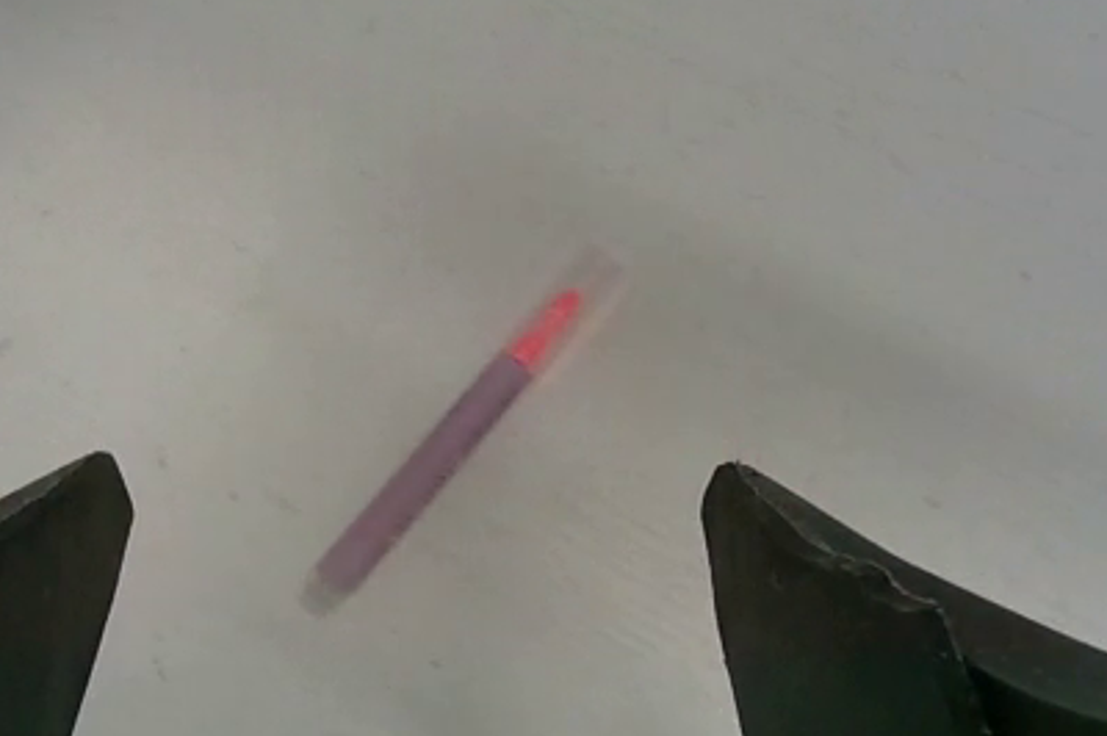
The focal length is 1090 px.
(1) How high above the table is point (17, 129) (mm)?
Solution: Approx. 0mm.
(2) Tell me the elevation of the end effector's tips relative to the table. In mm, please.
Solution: Approx. 139mm.
